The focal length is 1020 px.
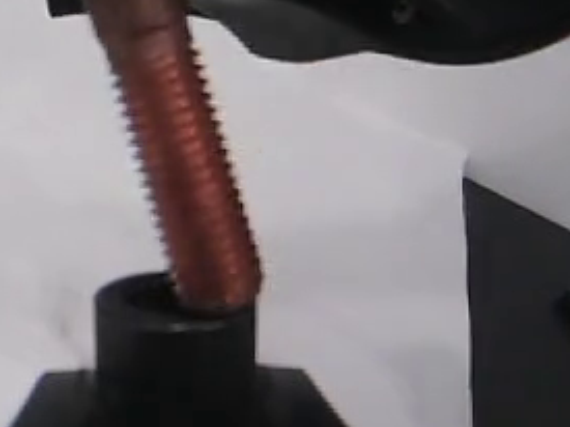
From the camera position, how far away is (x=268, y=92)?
2.042ft

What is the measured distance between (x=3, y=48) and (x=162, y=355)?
474 mm

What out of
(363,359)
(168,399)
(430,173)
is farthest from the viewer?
(430,173)

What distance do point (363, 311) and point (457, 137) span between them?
0.693 feet

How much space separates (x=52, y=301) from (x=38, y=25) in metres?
0.215

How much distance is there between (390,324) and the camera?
1.633 ft

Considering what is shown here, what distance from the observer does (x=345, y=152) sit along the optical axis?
60.8 centimetres

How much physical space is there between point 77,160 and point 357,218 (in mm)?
156

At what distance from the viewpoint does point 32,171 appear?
472mm

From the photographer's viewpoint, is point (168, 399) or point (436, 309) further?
point (436, 309)

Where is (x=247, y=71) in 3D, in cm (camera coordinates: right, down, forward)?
(-2.3, -8.8, 63.2)

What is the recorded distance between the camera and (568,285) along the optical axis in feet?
2.020

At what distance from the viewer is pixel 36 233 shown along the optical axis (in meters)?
0.443

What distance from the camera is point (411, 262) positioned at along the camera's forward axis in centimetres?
55.0

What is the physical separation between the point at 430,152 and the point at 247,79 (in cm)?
12.7

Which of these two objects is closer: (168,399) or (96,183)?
(168,399)

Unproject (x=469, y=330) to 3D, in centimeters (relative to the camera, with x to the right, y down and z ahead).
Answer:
(9.0, 5.8, 52.8)

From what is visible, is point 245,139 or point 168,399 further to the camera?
point 245,139

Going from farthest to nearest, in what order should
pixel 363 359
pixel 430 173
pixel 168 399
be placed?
pixel 430 173 > pixel 363 359 > pixel 168 399

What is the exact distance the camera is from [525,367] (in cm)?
52.7

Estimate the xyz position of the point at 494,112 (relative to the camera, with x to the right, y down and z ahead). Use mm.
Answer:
(129, -63, 654)

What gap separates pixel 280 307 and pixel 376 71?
0.241m

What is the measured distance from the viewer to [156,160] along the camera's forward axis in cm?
9.8
